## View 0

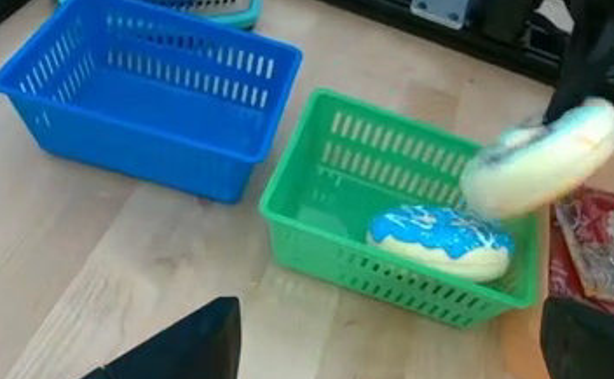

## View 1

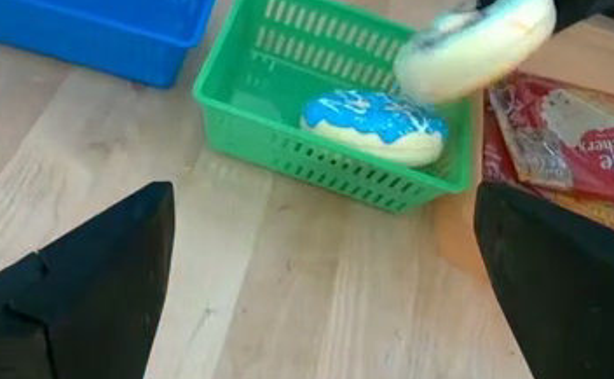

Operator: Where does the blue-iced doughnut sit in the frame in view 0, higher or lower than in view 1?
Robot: lower
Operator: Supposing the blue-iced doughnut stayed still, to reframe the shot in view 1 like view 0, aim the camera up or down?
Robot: up
